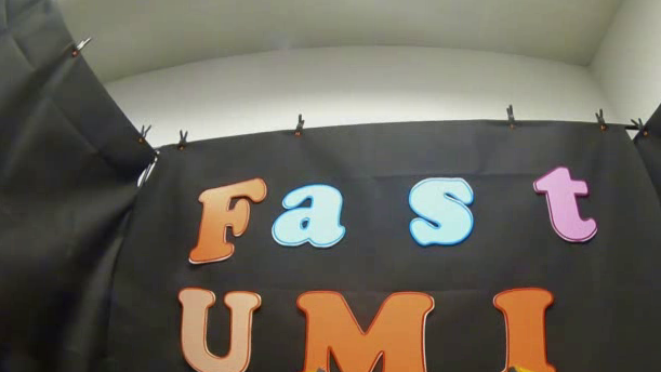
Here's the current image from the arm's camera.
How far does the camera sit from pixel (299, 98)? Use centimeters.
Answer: About 229.5 centimeters.
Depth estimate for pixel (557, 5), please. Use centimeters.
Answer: About 184.0 centimeters.
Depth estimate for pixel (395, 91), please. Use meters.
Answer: About 2.219 meters.
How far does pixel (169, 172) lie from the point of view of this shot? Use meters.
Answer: About 1.379 meters.
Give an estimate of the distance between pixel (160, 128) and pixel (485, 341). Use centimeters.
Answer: About 252.6 centimeters.
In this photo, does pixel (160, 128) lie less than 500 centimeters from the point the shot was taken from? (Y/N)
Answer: Y.
